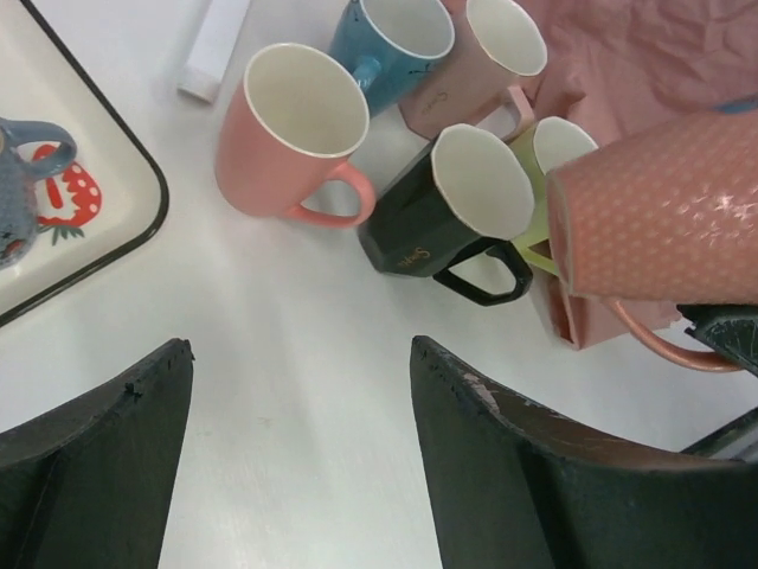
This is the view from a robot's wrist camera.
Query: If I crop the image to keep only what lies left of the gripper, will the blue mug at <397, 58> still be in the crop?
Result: no
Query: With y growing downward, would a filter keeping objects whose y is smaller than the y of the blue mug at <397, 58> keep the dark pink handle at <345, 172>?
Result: no
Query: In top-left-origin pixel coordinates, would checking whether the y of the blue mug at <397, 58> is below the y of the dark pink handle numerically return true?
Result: yes
